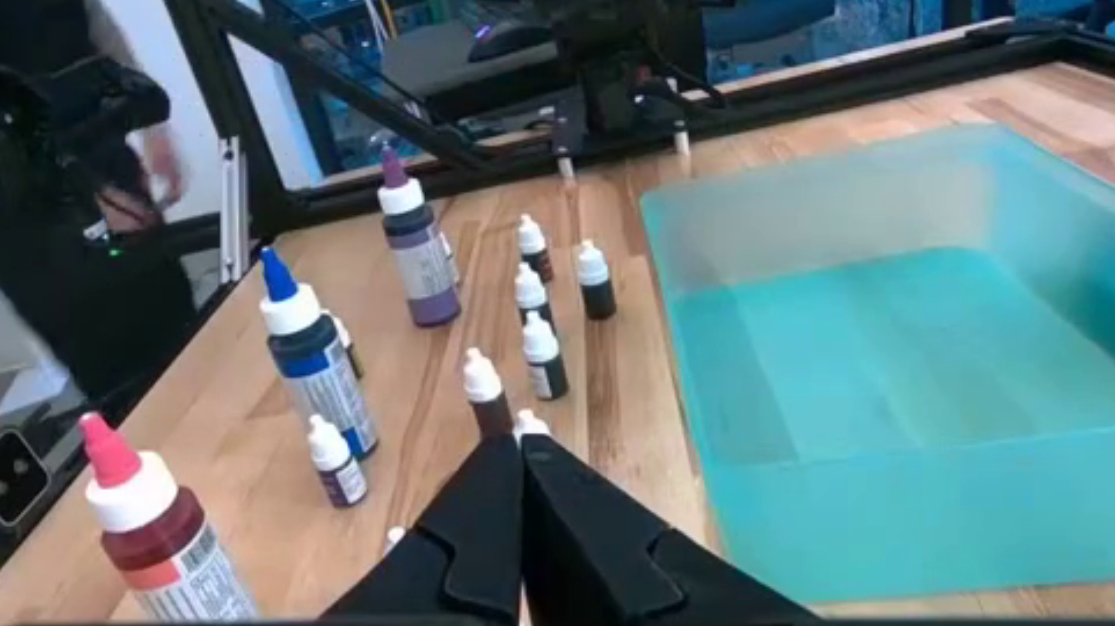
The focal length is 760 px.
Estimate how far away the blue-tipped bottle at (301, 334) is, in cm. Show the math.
True size ≈ 10.1 cm
Edges: (265, 248), (343, 436)
Size in the image = sqrt((343 - 265)^2 + (436 - 248)^2) = 204 px
Depth = focal length * true size / size in the image = 760 * 10.1 / 204 = 37.6 cm
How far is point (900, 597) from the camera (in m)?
0.25
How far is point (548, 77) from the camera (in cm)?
92.9
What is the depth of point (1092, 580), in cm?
23.5
